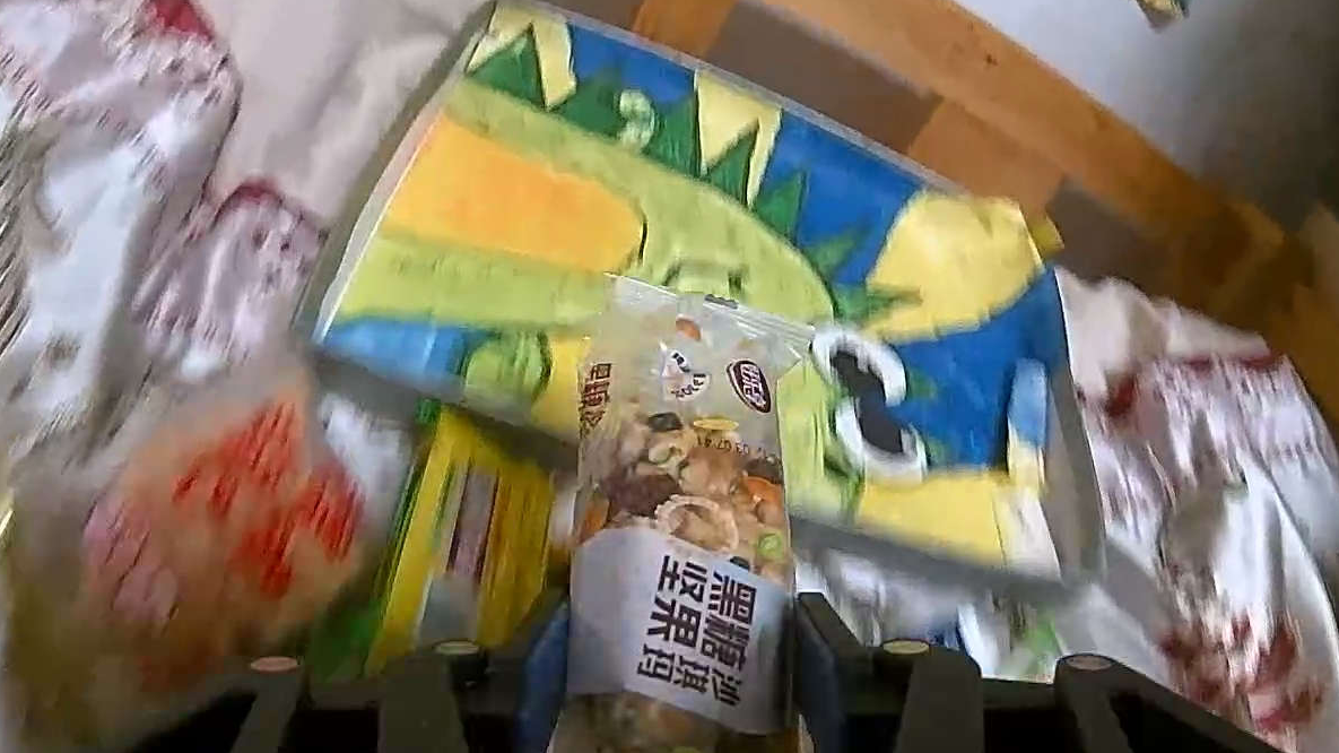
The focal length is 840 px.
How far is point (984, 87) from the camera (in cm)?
46.1
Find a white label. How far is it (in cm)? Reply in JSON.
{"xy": [666, 622], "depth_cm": 13.4}
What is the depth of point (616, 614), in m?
0.134
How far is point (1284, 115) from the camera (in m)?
0.548
